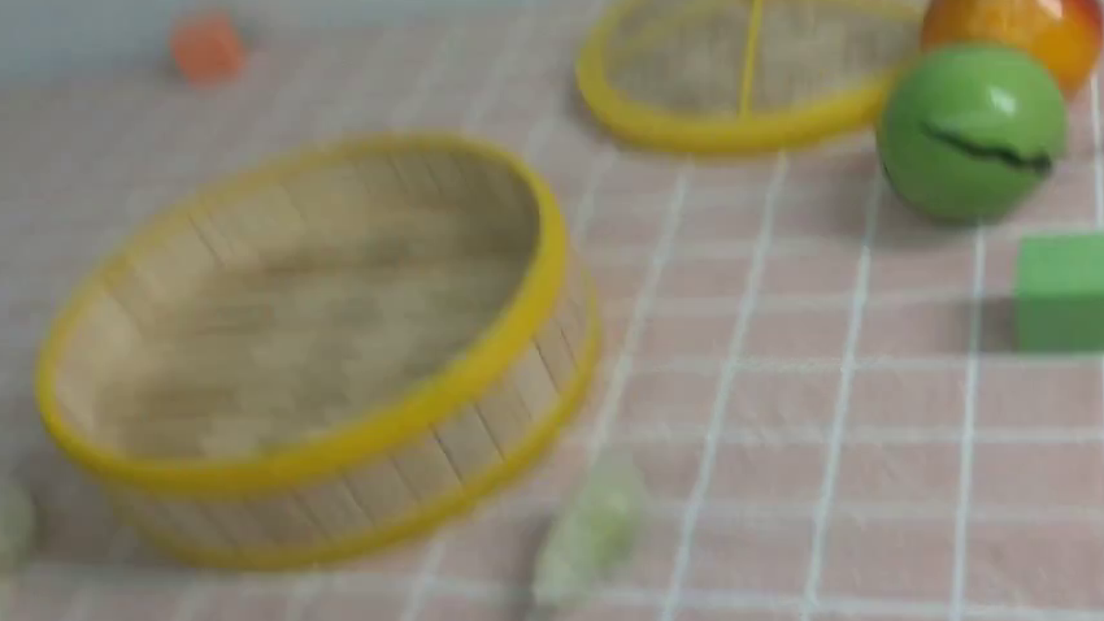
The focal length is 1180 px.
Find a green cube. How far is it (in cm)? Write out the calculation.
Location: (1065, 264)
Opposite edges: (1066, 235), (1066, 352)
Size in pixels = 352 - 235 = 117 px
Real size ≈ 4.5 cm
Distance from the camera = focal length * real size / size in pixels = 1180 * 4.5 / 117 = 45.4 cm
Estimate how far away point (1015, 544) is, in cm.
40.9
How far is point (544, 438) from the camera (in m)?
0.484
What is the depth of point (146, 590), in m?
0.484
